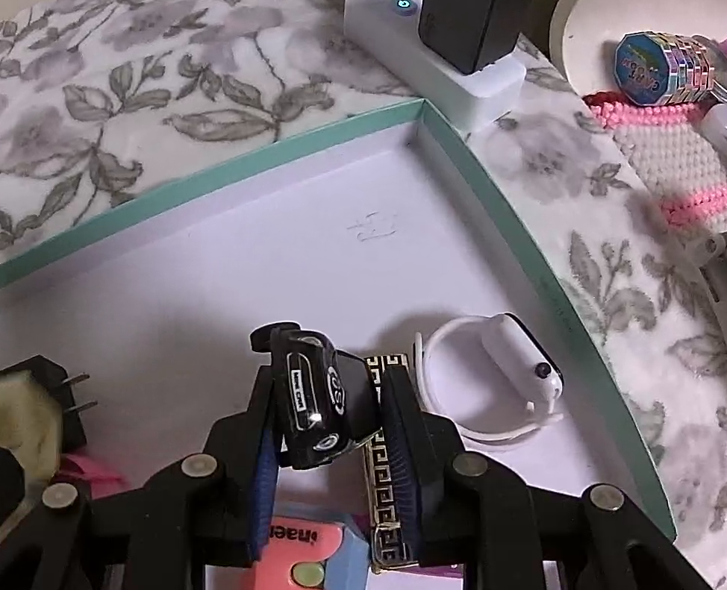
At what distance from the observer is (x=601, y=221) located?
21.9 centimetres

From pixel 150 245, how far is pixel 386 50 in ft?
0.565

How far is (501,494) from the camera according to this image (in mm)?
74

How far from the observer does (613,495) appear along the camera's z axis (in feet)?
0.232

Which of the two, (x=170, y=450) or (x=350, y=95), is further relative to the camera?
(x=350, y=95)

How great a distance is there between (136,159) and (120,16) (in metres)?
0.162

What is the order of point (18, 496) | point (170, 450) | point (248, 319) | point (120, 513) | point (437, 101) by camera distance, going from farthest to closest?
point (437, 101), point (248, 319), point (170, 450), point (18, 496), point (120, 513)

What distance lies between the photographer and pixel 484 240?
8.13 inches

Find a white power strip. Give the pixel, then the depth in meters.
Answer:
[400, 43], 0.228 meters

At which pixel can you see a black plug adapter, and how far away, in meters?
(54,391), 0.151 meters

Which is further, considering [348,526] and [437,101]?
[437,101]

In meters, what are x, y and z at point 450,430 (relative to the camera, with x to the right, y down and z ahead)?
(0.019, 0.030, 0.096)

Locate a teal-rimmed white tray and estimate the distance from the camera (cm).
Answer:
(516, 242), 18.7 cm

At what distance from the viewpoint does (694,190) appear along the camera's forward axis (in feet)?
0.824

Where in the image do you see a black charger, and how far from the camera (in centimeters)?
(479, 4), 17.2 centimeters

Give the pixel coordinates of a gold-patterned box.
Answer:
[382,484]

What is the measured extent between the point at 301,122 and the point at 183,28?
131mm

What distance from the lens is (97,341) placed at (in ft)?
0.594

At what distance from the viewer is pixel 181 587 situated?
0.166 feet

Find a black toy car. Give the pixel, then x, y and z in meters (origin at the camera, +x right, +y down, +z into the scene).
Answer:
(319, 399), at (-0.009, 0.023, 0.097)

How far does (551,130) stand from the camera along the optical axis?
240 mm

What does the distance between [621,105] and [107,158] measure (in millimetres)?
331

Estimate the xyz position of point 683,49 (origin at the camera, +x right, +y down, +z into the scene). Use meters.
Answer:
(0.235, -0.168, 0.234)
